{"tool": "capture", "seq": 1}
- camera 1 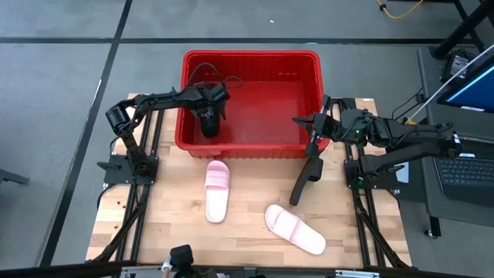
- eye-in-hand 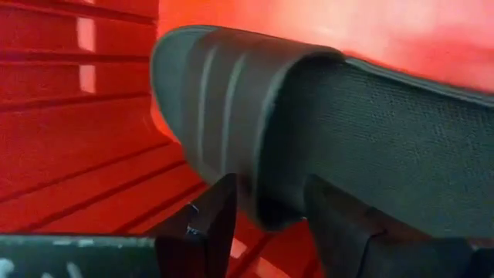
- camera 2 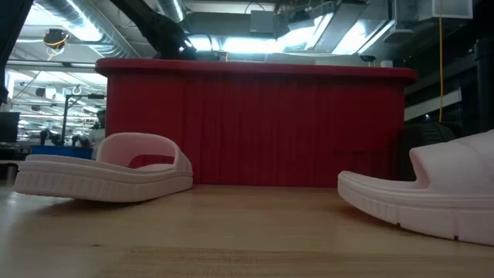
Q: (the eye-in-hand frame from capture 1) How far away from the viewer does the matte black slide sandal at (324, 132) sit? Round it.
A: 0.13 m.
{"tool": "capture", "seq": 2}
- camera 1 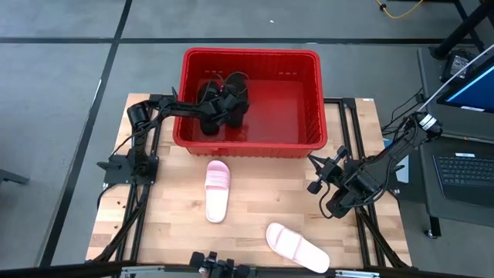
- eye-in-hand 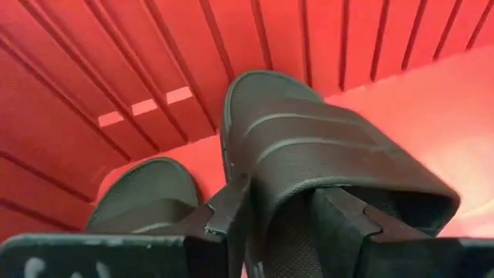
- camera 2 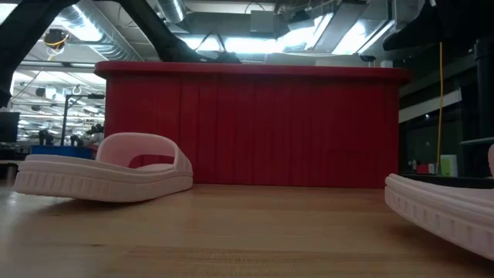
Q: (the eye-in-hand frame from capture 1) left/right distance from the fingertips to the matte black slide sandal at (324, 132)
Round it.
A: 0.03 m to the right.
